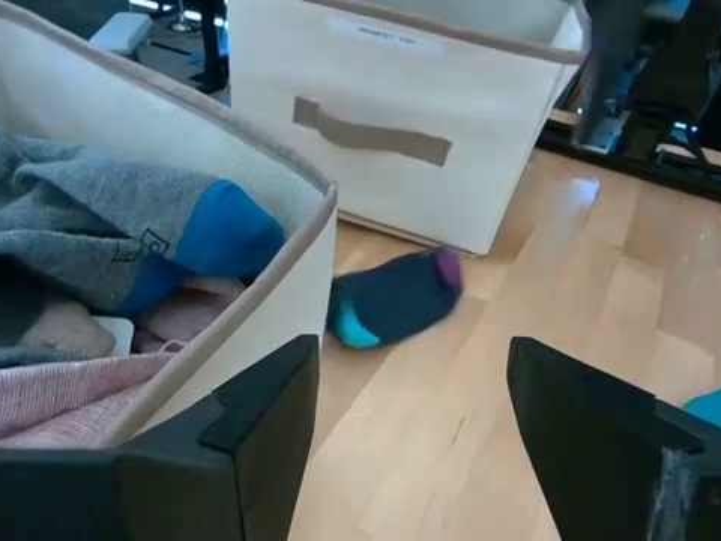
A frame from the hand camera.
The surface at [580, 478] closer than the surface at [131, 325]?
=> Yes
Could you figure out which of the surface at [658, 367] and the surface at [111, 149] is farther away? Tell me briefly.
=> The surface at [658, 367] is farther.
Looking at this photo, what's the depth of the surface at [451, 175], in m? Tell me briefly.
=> Its depth is about 0.458 m.
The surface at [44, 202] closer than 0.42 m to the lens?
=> Yes
